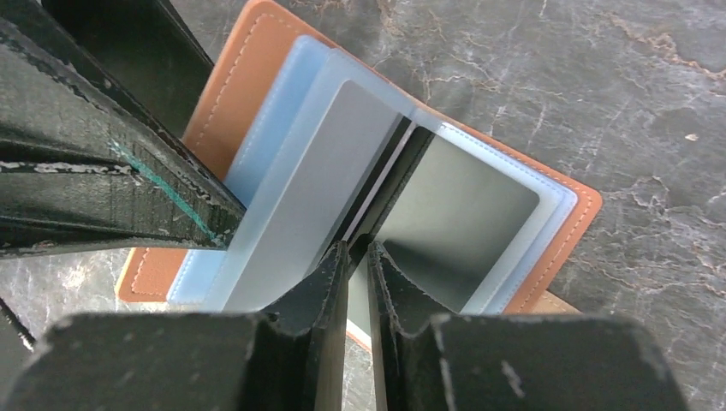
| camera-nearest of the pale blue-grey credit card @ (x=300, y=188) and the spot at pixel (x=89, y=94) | the spot at pixel (x=89, y=94) |
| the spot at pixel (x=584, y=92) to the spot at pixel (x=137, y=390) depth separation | 10.5 centimeters |
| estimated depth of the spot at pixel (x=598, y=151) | 13.4 centimeters |
